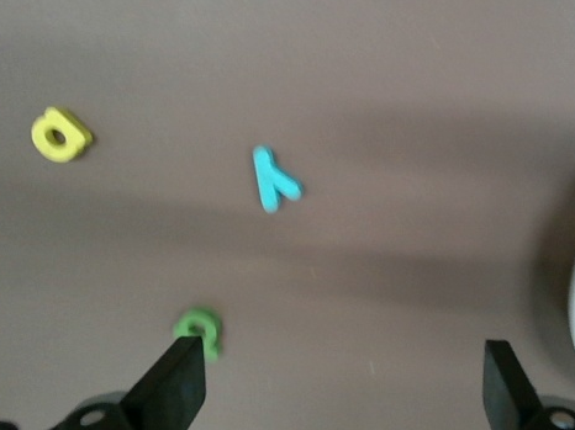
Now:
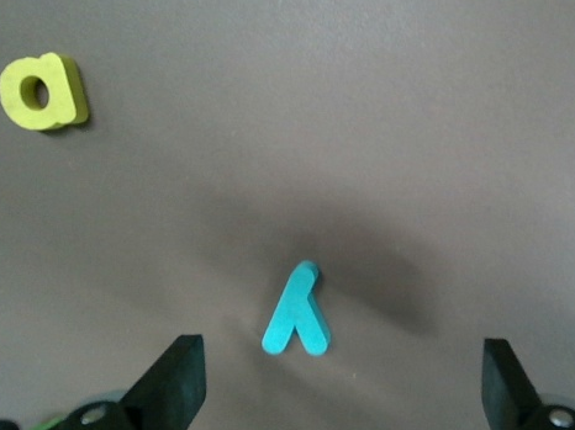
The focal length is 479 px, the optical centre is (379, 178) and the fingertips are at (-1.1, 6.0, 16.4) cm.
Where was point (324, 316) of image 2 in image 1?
[289, 172]
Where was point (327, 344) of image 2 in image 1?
[300, 189]
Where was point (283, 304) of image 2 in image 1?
[259, 175]
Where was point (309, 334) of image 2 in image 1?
[285, 187]
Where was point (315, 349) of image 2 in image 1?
[293, 195]
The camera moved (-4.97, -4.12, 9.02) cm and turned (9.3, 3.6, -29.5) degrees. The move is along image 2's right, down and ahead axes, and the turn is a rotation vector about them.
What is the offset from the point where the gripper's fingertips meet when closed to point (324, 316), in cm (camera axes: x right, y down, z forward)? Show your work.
In image 1: (289, 172)
Lens distortion: small
Corrected for the turn = (289, 172) rotated by (-9.3, -3.6, 29.5) degrees = (254, 195)
Shift in y = 195 − 316 = -121 px
Pixels from centre = 195 − 178 = 17 px
Depth = (focal length × move down − pixels from centre × move ahead) / shift = (479 × (-4.12) − 17 × 9.02) / (-121) = (-1973.48 − 153.34) / (-121) = -2126.82 / (-121) = 17.6 cm
Right of the camera = (x − centre x) × depth / focal length = (324 − 379) × 17.6 / 479 = -2.0 cm
Down from the camera = (y − centre y) × depth / focal length = (316 − 178) × 17.6 / 479 = 5.1 cm
From the fingertips = (right, down, depth) − fingertips = (-2.0, 5.1, 17.6) − (-1.1, 6.0, 16.4) = (-0.9, -0.9, 1.2) cm
Between the fingers? maybe
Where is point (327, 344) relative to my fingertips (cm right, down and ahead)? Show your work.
In image 1: (300, 189)
Lens distortion: small
Corrected for the turn = (300, 189) rotated by (-9.3, -3.6, 29.5) degrees = (254, 216)
Shift in y = 216 − 344 = -128 px
Pixels from centre = 216 − 178 = 38 px
Depth = (focal length × move down − pixels from centre × move ahead) / shift = (479 × (-4.12) − 38 × 9.02) / (-128) = (-1973.48 − 342.76) / (-128) = -2316.24 / (-128) = 18.1 cm
Right of the camera = (x − centre x) × depth / focal length = (327 − 379) × 18.1 / 479 = -2.0 cm
Down from the camera = (y − centre y) × depth / focal length = (344 − 178) × 18.1 / 479 = 6.3 cm
From the fingertips = (right, down, depth) − fingertips = (-2.0, 6.3, 18.1) − (-1.1, 6.0, 16.4) = (-0.9, 0.3, 1.7) cm
Between the fingers? no
